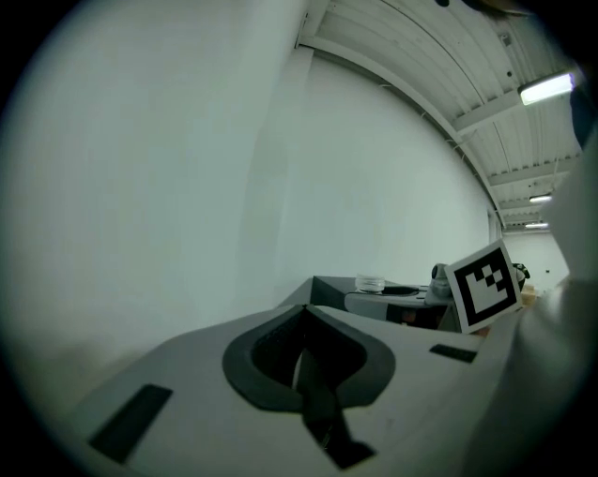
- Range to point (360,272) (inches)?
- Close to 26.9 in.
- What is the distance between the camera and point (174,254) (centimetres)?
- 41.8 cm from the camera.
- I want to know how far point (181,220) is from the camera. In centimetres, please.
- That's 42.5 cm.
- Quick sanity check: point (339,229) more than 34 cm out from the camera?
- yes
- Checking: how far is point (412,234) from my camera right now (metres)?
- The camera is 0.783 m from point (412,234).
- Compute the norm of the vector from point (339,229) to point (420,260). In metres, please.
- I'd say 0.700 m.
